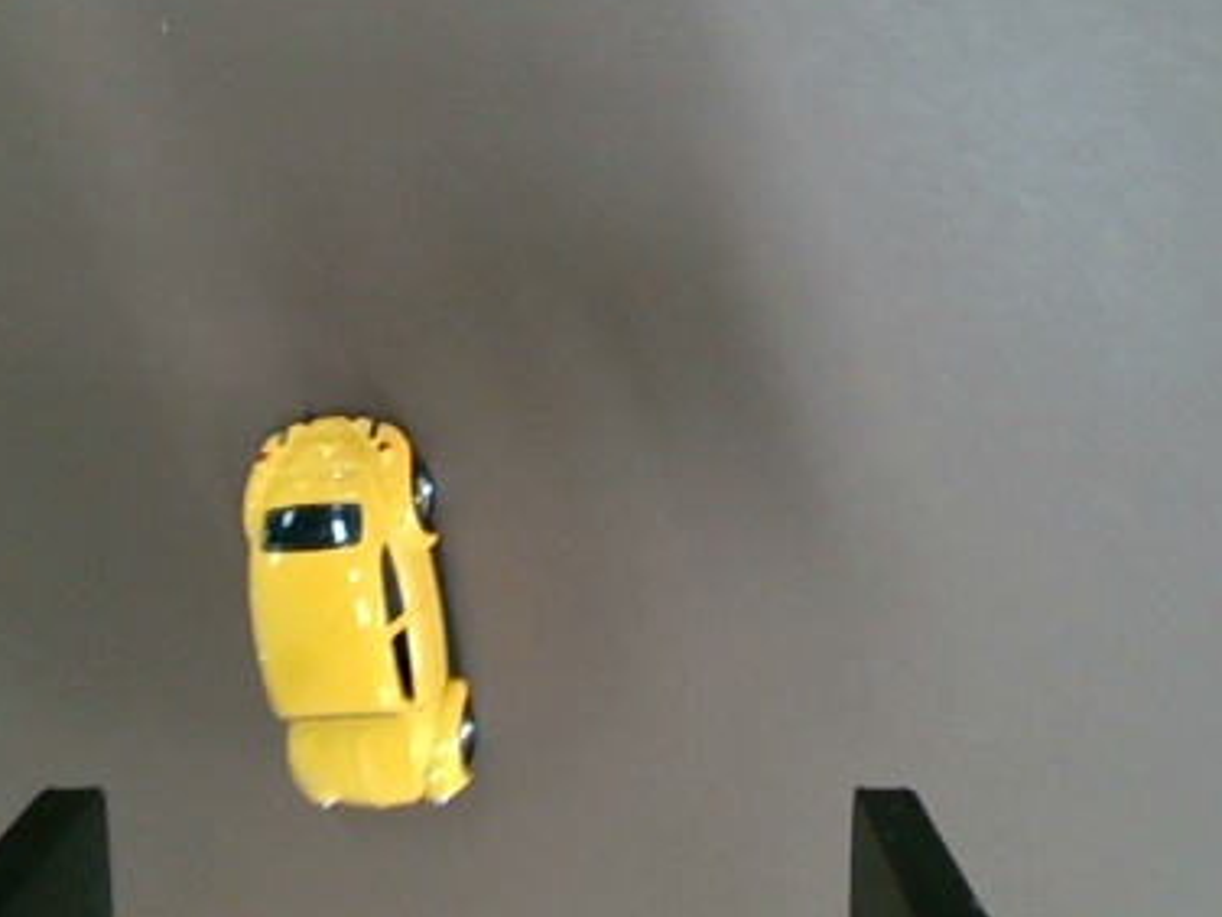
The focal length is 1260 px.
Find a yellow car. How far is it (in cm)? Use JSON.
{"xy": [346, 596], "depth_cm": 30.2}
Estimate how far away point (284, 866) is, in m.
0.36
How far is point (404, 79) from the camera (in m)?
0.31
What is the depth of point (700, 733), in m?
0.33
